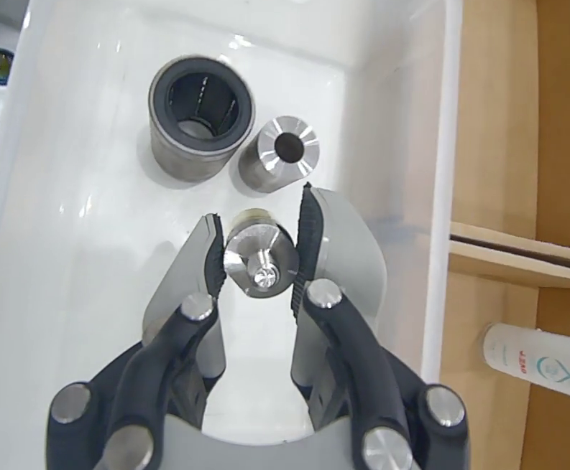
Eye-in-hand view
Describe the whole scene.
A gripper with two grey fingers and dark linkages holds a shiny round metal part inside a white bin. Two other cylindrical metal parts stand in the bin, a wide one with a dark lining and a narrower one with a hole in its top. To the right of the bin are light wooden compartments, one of which holds a white cylindrical container.
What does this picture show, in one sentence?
It shows a gripper grasping a small metal part in a white bin, with two other metal cylinders standing nearby.
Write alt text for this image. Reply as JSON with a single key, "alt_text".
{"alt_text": "A two-fingered gripper holding a shiny metal cylindrical part over a white bin that contains two hollow metal parts."}
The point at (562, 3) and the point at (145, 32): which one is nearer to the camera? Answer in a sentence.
In this photo, of the point at (562, 3) and the point at (145, 32), the one closer to the camera is the point at (145, 32).
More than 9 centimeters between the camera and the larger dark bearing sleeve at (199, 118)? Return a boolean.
True
